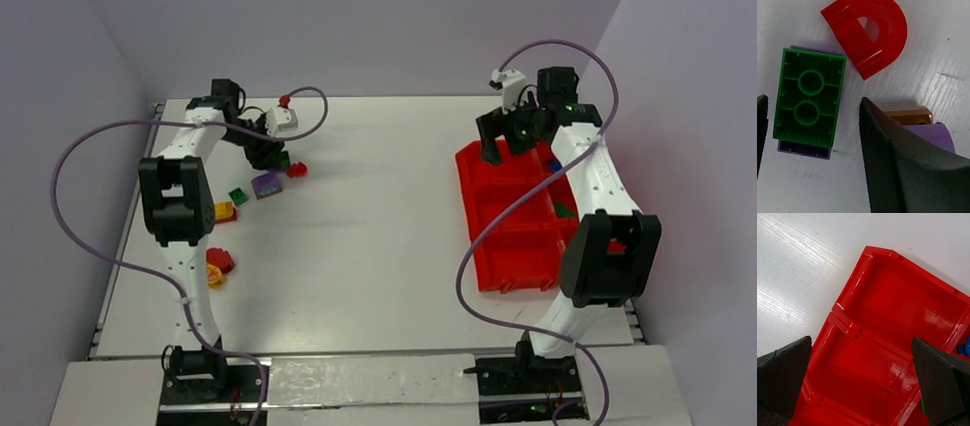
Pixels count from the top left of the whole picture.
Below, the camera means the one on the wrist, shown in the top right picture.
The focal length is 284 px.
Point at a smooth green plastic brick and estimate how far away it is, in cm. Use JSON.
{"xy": [809, 98], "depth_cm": 14.5}
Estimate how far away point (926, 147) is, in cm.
8.5
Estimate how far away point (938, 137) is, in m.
0.144
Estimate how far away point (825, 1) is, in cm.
17.4
